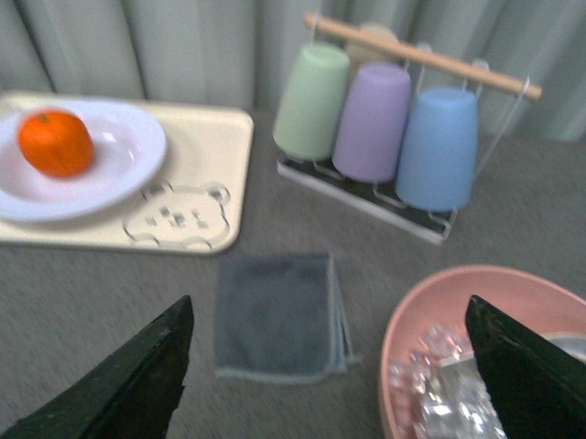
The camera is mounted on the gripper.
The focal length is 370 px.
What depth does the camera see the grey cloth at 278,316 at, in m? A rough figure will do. 0.35 metres
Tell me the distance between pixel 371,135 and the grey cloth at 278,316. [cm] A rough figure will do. 21 centimetres
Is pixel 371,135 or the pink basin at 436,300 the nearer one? the pink basin at 436,300
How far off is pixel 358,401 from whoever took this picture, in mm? 306 millimetres
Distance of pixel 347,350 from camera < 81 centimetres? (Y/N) Y
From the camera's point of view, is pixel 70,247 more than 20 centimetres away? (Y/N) Y
